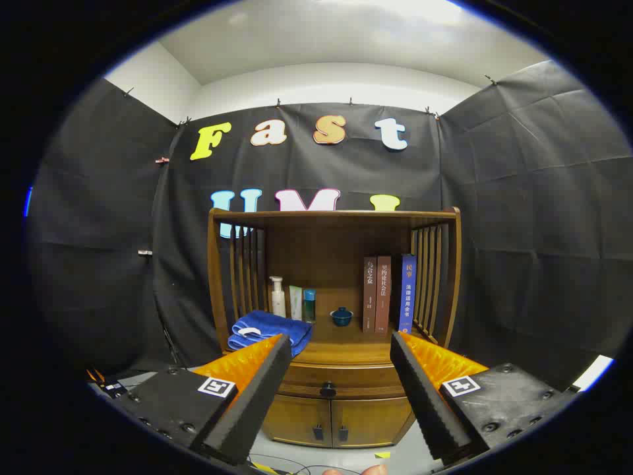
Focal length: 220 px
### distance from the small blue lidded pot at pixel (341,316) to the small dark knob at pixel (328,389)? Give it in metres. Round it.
about 0.29 metres

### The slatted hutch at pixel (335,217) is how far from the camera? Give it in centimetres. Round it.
about 45 centimetres

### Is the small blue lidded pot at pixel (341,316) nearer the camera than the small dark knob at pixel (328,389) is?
nope

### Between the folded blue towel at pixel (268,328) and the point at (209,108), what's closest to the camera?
the folded blue towel at pixel (268,328)

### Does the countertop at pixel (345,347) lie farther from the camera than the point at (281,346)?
yep

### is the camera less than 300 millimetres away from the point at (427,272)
nope

